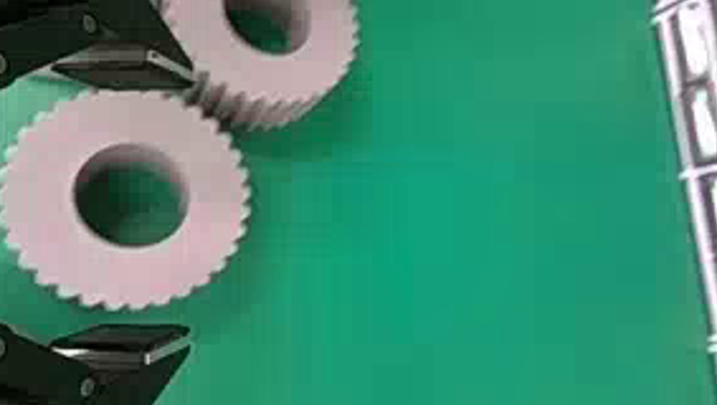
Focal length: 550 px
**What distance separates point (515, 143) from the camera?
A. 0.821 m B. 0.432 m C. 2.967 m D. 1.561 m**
B

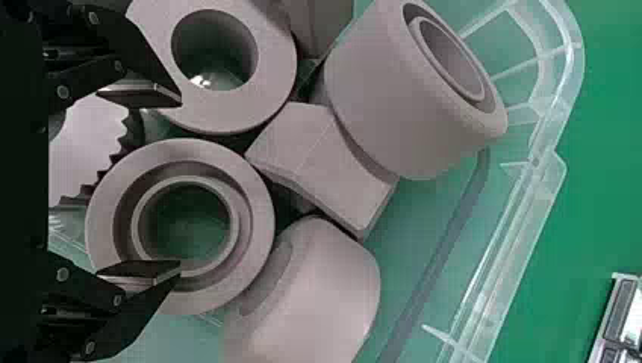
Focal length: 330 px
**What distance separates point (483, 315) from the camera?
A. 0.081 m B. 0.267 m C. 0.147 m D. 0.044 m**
C

